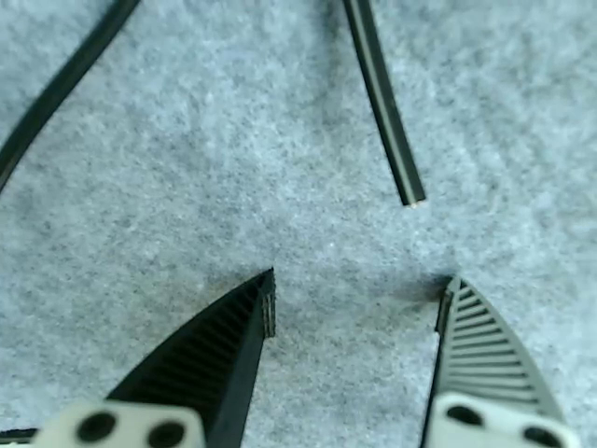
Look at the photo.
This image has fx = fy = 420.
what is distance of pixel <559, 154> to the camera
9.3 centimeters
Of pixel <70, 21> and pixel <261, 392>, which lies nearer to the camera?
pixel <70, 21>
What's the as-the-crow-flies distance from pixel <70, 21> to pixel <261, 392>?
12.7 centimeters
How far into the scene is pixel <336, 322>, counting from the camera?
13.0 centimeters
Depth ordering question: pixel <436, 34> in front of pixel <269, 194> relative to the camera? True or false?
true
